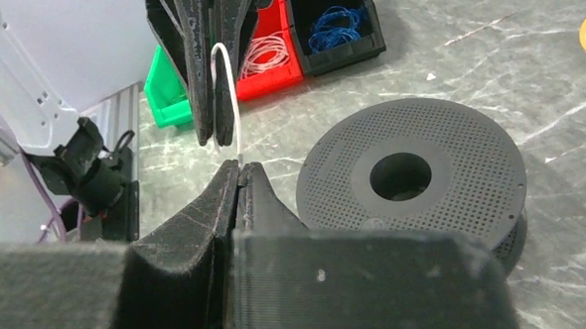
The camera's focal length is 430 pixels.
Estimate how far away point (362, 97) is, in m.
0.583
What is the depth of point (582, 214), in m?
0.370
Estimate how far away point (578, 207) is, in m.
0.375
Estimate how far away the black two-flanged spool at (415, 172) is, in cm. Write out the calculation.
Real size ≈ 19.5 cm
Edges: (312, 149), (524, 197)
Size in the image = sqrt((524 - 312)^2 + (197 - 149)^2) = 217 px
Distance = focal length * real size / size in the image = 430 * 19.5 / 217 = 38.6 cm
